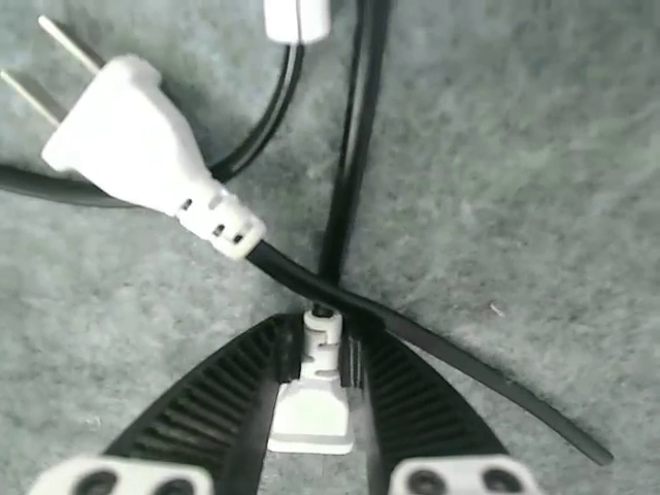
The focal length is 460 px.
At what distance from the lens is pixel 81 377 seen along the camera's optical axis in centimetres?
12.6

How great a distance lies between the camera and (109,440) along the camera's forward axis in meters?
0.139

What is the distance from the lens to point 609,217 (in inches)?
4.06

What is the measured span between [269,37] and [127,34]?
1.01 inches

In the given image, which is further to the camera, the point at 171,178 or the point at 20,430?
the point at 20,430

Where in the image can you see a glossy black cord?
(356, 103)

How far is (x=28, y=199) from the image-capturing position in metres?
0.100

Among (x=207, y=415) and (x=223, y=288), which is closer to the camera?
(x=207, y=415)

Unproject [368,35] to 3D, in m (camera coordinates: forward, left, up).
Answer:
(0.084, -0.005, 0.038)

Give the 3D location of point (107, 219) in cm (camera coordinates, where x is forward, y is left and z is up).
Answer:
(10.3, 5.1, 0.6)

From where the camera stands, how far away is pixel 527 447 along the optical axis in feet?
0.464

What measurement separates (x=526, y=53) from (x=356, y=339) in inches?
2.79

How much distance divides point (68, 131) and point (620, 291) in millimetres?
122

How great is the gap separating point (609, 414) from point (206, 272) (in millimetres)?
120

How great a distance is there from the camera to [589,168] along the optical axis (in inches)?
3.84

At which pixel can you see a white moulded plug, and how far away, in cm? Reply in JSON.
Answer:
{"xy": [310, 414], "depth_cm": 11.8}

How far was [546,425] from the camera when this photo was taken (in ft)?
0.449

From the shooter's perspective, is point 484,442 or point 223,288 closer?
point 484,442

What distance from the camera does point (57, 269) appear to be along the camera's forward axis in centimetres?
10.9
